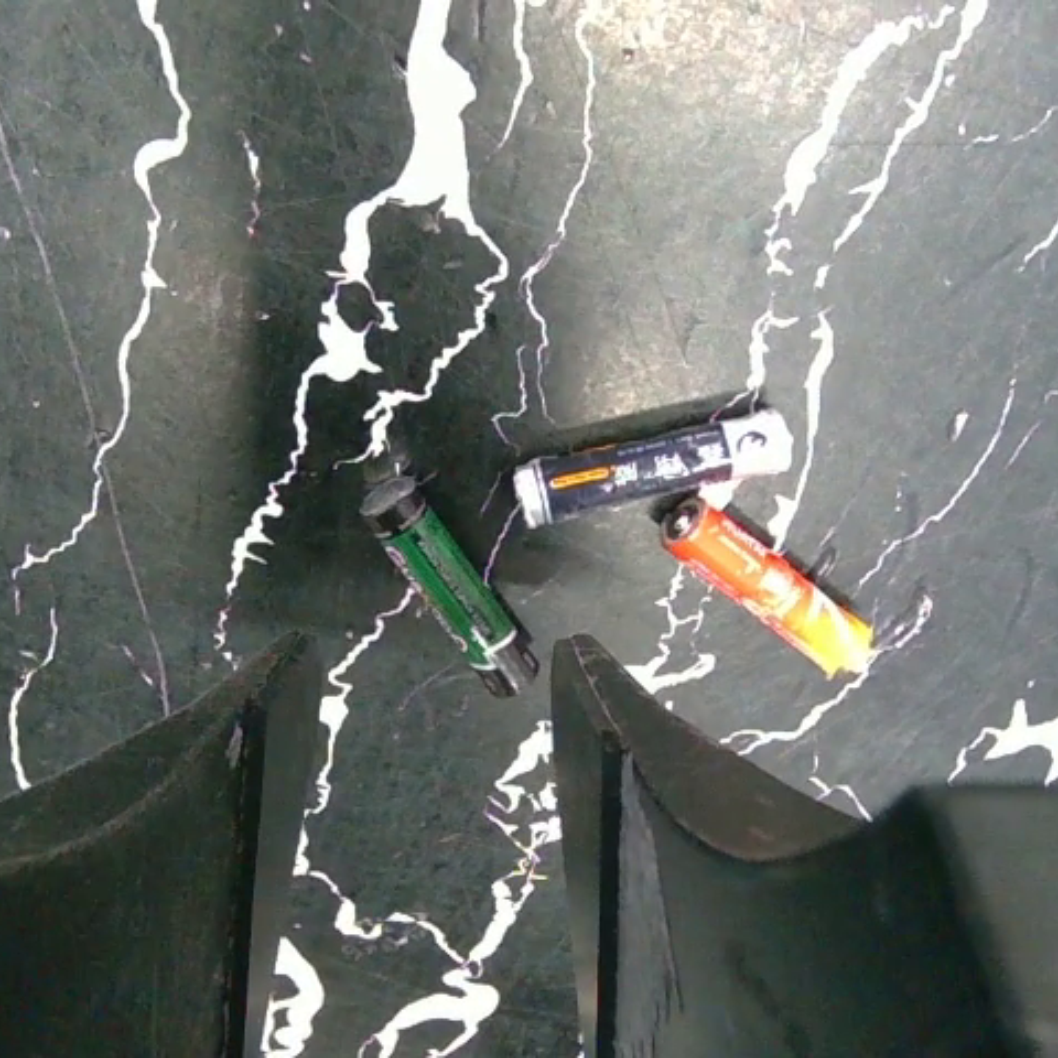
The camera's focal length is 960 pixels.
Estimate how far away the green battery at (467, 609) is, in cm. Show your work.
True size ≈ 4.2 cm
Edges: (378, 486), (524, 686)
Size in the image = √((524 - 378)² + (686 - 486)²) = 248 px
Distance from the camera = focal length × true size / size in the image = 960 × 4.2 / 248 = 16.3 cm
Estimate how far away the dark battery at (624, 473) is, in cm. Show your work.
True size ≈ 4.3 cm
Edges: (518, 497), (789, 436)
Size in the image = √((789 - 518)² + (497 - 436)²) = 278 px
Distance from the camera = focal length × true size / size in the image = 960 × 4.3 / 278 = 14.8 cm
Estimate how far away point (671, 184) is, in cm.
13.4
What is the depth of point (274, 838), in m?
0.112
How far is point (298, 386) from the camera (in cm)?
14.6
